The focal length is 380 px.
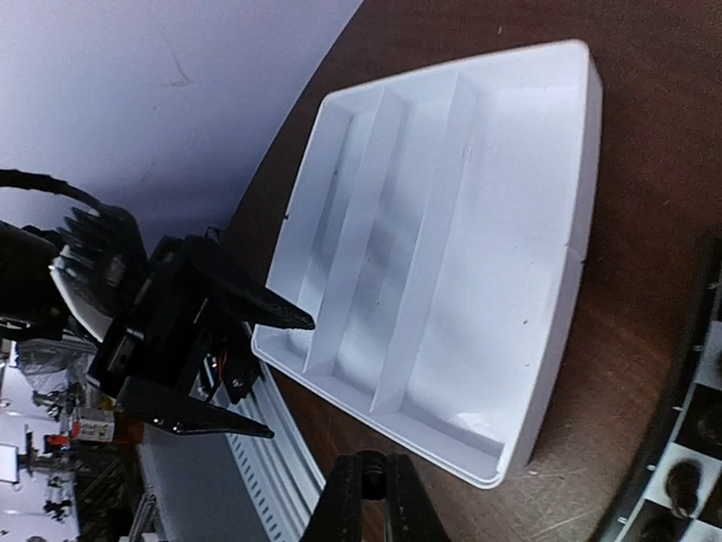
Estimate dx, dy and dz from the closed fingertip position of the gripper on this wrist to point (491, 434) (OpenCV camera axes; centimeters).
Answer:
(7.6, 4.9, 12.4)

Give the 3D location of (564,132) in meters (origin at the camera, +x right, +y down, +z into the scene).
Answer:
(0.133, -0.091, 0.223)

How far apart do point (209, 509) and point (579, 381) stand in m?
0.509

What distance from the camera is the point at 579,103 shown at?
0.181 metres

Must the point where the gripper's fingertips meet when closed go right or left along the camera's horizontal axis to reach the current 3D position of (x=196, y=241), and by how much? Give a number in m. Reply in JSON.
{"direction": "left", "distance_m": 0.099}

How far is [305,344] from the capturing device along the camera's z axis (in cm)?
36.1

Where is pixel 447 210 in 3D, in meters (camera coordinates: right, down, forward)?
(0.058, -0.042, 0.270)

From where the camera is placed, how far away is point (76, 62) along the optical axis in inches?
14.37

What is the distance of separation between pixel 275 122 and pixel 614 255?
0.523 metres

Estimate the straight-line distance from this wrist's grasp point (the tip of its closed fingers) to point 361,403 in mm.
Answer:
181

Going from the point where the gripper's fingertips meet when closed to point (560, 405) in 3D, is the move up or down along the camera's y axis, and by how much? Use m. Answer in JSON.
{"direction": "down", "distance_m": 0.025}

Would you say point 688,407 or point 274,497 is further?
point 274,497

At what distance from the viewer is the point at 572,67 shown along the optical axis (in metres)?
0.203

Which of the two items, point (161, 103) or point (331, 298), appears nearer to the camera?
point (331, 298)

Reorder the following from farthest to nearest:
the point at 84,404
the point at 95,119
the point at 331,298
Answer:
the point at 84,404 → the point at 95,119 → the point at 331,298

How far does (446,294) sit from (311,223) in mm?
174

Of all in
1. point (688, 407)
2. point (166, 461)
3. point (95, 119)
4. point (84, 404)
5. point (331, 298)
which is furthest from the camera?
point (84, 404)

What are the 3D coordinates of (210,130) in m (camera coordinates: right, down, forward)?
(-0.238, -0.210, 0.525)

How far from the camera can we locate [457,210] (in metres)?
0.273

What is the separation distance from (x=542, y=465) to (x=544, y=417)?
0.030 meters

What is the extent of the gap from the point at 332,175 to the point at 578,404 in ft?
1.020

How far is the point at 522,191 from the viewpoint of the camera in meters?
0.239

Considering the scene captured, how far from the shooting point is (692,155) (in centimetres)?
16.2

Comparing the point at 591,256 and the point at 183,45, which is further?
the point at 183,45

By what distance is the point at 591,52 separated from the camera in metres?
0.217

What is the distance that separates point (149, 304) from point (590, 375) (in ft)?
0.812

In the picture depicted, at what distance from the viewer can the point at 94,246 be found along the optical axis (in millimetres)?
120
